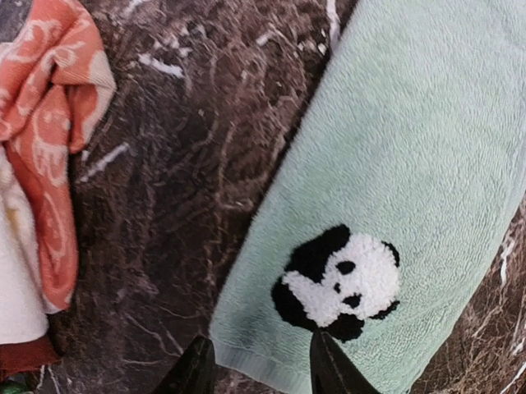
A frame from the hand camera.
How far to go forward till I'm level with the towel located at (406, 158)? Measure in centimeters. 5.4 centimeters
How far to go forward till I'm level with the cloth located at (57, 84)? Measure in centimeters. 9.9 centimeters
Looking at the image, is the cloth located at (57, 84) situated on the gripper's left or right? left
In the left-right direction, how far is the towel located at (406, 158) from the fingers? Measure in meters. right 0.068 meters
